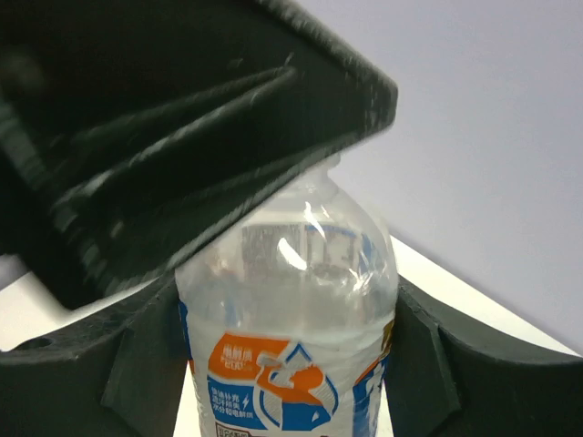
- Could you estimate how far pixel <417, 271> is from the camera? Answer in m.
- Somewhere near 0.858 m.
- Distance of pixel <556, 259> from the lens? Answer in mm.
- I'd estimate 759 mm.
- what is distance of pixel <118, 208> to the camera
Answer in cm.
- Depth: 6.7 cm.
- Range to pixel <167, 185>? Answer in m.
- It's about 0.071 m away.
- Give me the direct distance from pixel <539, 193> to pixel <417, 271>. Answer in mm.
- Roughly 281 mm.
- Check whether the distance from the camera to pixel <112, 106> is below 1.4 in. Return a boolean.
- False
